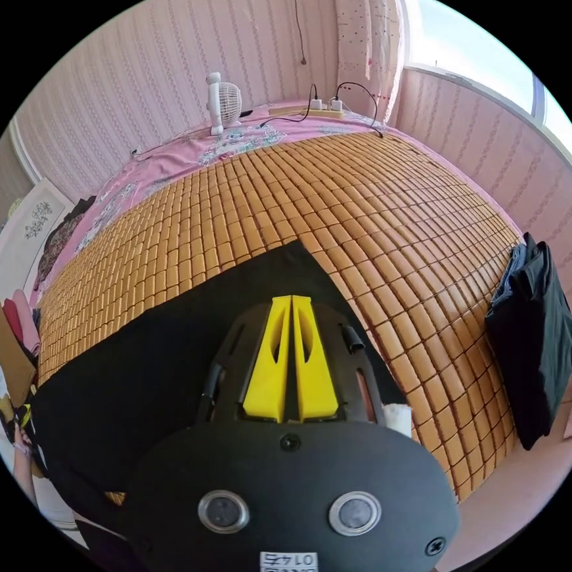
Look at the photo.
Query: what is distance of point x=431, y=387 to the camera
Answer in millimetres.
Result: 135
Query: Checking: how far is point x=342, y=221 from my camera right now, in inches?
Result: 10.3
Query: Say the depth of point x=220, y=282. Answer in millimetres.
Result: 237
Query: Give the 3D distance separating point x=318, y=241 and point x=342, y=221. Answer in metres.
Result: 0.054
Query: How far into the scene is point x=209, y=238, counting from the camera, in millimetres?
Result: 286
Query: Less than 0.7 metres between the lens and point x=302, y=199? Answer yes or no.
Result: Yes.
